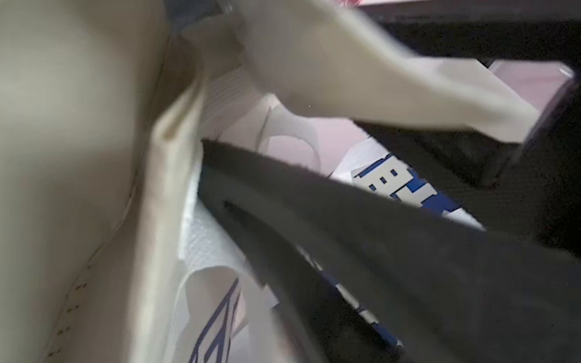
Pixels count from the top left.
Query: Camera distance of the spot at pixel <282, 222>? Reply in plain English.
Result: Its depth is about 0.094m.
Query: How far do you reckon the spot at pixel <530, 265> is from the spot at pixel <480, 9>? Reply in plain English.
Result: roughly 0.057m
Query: farther from camera: the spot at pixel <285, 214> than the spot at pixel <480, 9>? Return a boolean.
Result: False
Query: what is distance of the spot at pixel <422, 260> to the camera
Reply in plain English.
Result: Approximately 0.079m.
Query: Give the 3D distance separating the spot at pixel <282, 222> and the spot at pixel <344, 204>. Reply in plain English.
Result: Somewhere around 0.013m.
Query: Does the gap between the lens and the spot at pixel <344, 204> exceed 0.05m? Return a boolean.
Result: True
Query: How far does the spot at pixel <354, 229> lie from the point of view of this shot? Reply in plain English.
Result: The spot at pixel <354, 229> sits about 0.084m away.
